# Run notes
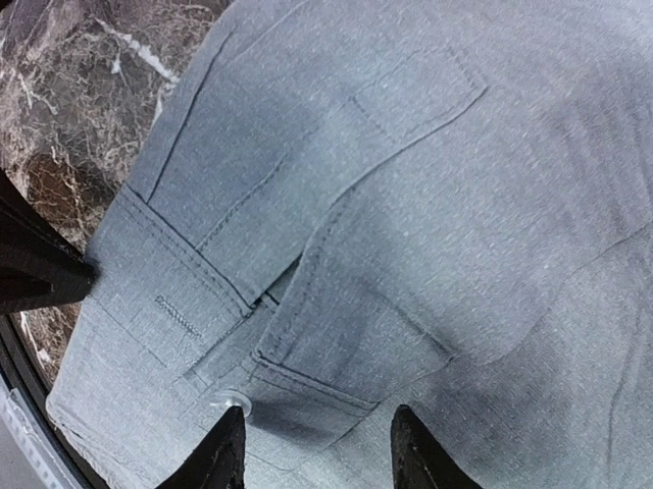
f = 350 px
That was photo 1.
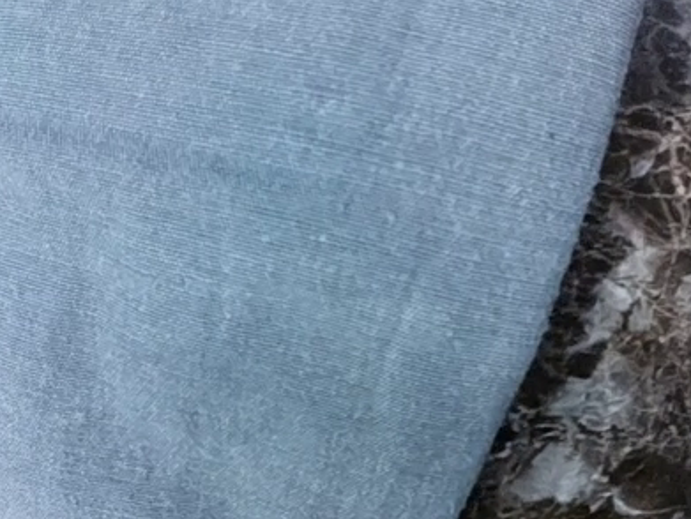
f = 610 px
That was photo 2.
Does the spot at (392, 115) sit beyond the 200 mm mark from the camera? No.
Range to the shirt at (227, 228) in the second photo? 90 mm.
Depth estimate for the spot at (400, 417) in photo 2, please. 87 mm.
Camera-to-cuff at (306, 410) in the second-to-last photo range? 106 mm.
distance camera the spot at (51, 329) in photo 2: 95 mm.
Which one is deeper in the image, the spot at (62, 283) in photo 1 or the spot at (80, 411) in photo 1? The spot at (80, 411) in photo 1.
